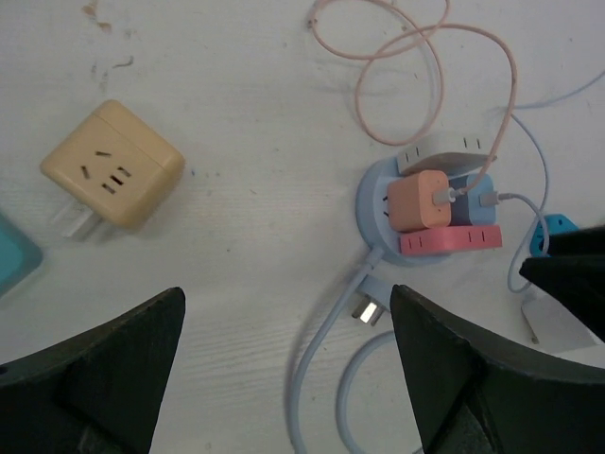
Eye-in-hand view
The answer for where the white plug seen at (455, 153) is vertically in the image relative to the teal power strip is up.
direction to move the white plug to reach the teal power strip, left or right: left
